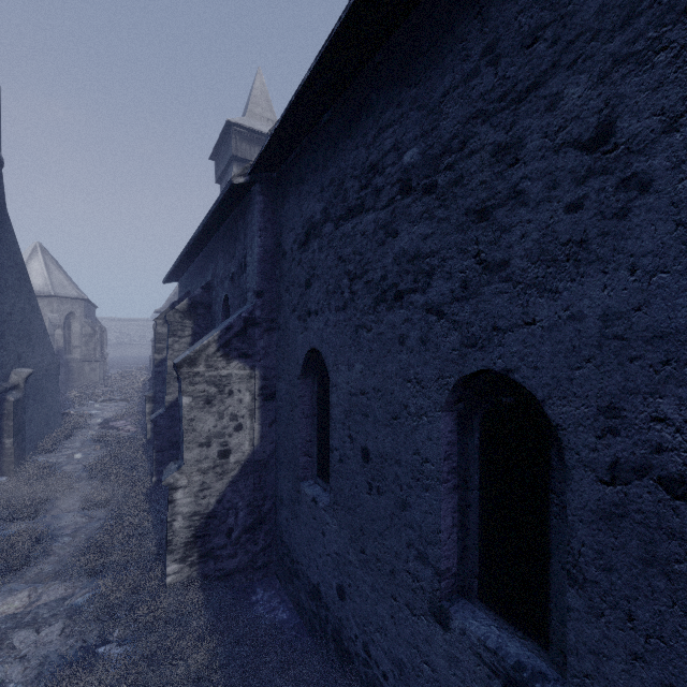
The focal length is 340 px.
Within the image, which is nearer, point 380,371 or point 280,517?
point 380,371

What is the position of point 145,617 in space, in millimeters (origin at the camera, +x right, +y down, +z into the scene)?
(-2926, 4051, 5074)

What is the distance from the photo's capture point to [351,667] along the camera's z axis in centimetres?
396

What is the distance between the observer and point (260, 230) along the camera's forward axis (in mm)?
6102

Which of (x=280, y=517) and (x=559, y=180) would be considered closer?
(x=559, y=180)

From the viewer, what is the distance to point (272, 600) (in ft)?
18.8

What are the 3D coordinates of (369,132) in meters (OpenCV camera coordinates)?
(0.29, -2.29, 3.73)

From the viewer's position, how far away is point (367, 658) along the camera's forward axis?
12.5ft

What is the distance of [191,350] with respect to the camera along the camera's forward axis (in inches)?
225

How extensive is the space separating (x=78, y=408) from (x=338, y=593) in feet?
74.5

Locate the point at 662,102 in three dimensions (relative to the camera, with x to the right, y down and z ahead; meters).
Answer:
(1.54, -1.16, 1.66)

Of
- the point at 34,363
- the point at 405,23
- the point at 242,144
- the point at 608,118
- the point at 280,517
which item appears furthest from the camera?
the point at 242,144

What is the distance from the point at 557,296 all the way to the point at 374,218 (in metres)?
2.14

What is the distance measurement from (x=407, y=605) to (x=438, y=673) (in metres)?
0.50

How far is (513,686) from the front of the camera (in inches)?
91.5

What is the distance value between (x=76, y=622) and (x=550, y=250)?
24.9 ft

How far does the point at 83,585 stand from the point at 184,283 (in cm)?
1183

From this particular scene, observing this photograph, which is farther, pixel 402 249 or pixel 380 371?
pixel 380 371

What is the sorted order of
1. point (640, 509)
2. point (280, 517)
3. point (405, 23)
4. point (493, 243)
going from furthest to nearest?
1. point (280, 517)
2. point (405, 23)
3. point (493, 243)
4. point (640, 509)

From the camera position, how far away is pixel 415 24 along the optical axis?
3.11 meters

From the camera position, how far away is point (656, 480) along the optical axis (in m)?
1.68

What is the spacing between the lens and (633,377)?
5.77ft

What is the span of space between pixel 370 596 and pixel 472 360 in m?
2.95
